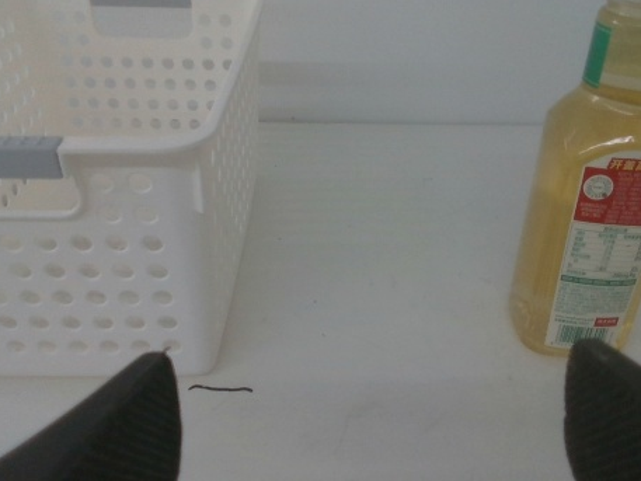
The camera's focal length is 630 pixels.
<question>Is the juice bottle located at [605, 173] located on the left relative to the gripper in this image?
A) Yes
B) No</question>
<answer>B</answer>
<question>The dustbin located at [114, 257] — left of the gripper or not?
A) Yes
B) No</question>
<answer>A</answer>
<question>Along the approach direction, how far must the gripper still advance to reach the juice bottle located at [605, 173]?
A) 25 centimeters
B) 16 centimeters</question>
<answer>B</answer>
